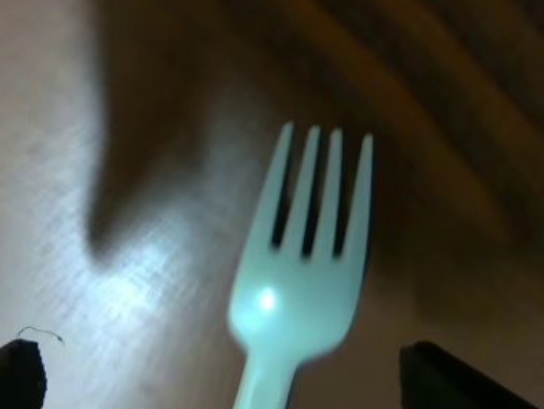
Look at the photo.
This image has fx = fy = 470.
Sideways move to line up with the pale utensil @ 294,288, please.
17 mm to the right
